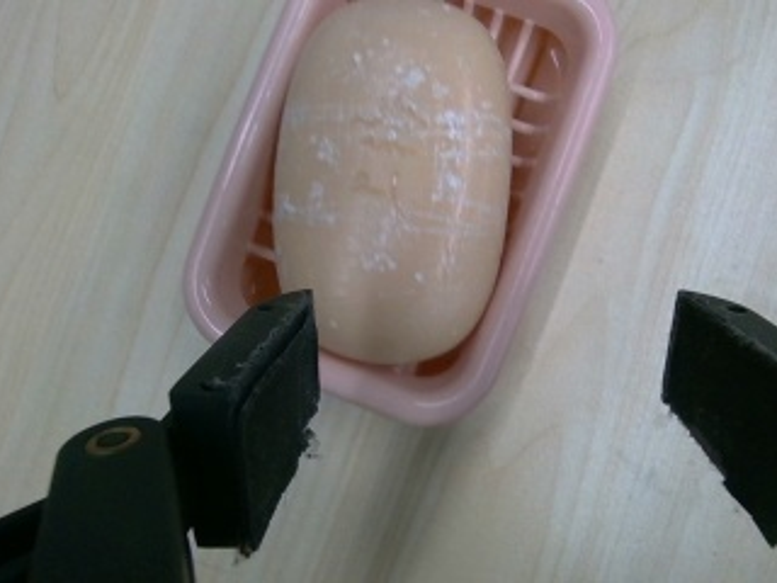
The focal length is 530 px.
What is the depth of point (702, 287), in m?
0.16
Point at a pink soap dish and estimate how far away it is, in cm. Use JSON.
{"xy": [552, 32], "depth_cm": 14.8}
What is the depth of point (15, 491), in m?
0.17
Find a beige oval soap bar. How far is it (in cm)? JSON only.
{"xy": [394, 132], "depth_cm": 12.1}
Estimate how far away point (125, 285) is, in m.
0.17
